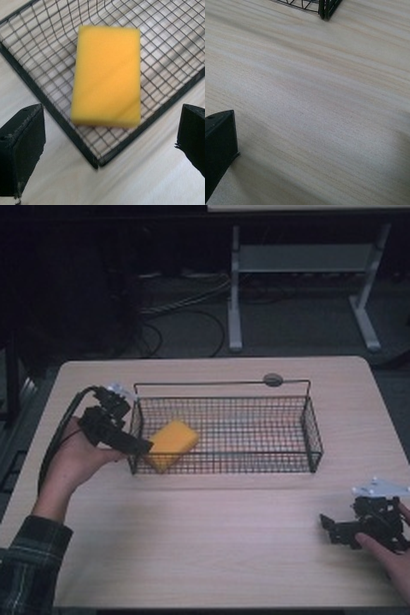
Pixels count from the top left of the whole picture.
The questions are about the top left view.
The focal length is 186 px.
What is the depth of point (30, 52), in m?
0.234
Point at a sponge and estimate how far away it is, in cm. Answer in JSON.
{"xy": [107, 77], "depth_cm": 18.9}
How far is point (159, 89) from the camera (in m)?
0.221
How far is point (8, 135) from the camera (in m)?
0.066
